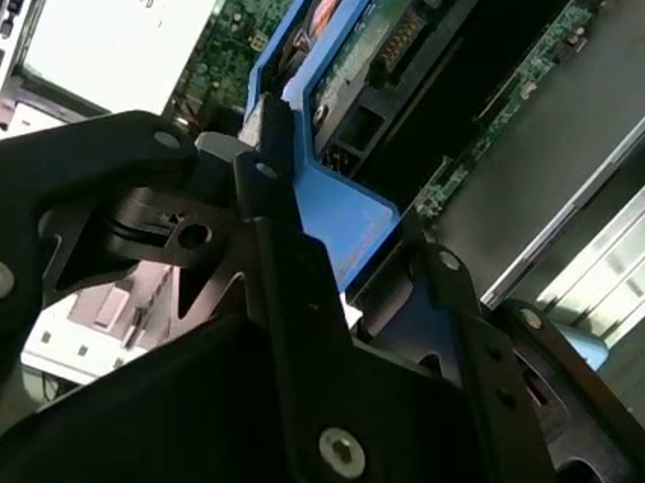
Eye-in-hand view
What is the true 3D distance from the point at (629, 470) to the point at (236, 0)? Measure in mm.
About 403 millimetres
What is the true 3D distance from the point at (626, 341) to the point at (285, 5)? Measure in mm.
About 1778 millimetres
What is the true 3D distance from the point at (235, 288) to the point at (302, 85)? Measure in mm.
About 87 millimetres
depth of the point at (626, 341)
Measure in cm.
About 187 centimetres
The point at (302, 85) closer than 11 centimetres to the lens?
Nope
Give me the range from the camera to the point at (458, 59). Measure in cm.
About 13 centimetres
